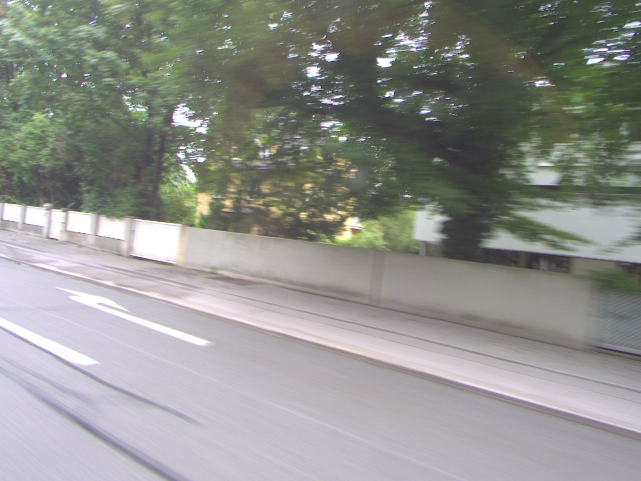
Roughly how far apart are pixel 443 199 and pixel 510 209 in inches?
150

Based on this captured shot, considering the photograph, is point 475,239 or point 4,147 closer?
point 475,239

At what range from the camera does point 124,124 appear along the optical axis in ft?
53.2

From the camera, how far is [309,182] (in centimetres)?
1822

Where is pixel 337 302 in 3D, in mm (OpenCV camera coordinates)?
(440, 1558, 10297)

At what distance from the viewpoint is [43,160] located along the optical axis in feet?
62.2

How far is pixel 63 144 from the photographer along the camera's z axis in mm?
16268

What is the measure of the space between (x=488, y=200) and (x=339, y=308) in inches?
168

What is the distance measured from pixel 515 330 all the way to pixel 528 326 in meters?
0.27

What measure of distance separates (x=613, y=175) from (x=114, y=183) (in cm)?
1798

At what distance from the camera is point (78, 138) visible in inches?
673

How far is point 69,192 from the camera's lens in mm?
22442

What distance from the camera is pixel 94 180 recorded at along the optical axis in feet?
63.3

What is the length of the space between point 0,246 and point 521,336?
18.4 meters

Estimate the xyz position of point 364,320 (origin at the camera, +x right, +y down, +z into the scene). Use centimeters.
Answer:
(95, 165, 843)

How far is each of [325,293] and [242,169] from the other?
659cm

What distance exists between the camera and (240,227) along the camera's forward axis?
46.8 feet

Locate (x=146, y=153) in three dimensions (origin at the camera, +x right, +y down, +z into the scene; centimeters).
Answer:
(-736, -352, 1705)

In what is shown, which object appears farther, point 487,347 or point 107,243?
point 107,243

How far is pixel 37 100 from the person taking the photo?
1356 cm

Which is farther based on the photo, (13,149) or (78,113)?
(13,149)

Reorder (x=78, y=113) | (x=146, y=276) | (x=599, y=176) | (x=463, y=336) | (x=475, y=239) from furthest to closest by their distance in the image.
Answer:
1. (x=78, y=113)
2. (x=146, y=276)
3. (x=475, y=239)
4. (x=463, y=336)
5. (x=599, y=176)

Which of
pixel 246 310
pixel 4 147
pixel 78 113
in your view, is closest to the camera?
pixel 246 310
